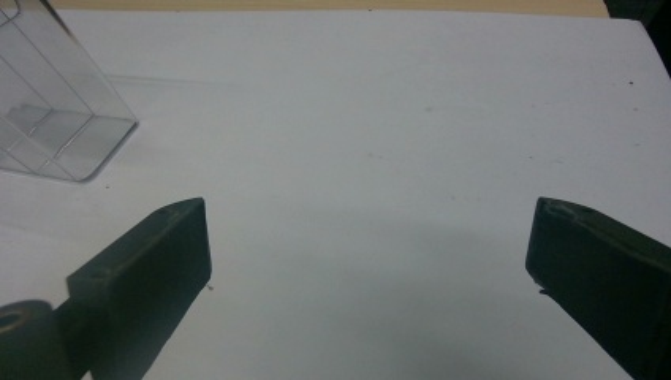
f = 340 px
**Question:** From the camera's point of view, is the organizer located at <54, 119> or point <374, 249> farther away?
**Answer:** organizer located at <54, 119>

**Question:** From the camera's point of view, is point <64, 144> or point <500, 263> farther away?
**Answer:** point <64, 144>

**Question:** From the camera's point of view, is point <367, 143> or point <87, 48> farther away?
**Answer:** point <87, 48>

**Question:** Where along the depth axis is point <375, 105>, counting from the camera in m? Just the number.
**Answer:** 0.229

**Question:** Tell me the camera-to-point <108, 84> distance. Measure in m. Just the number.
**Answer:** 0.219

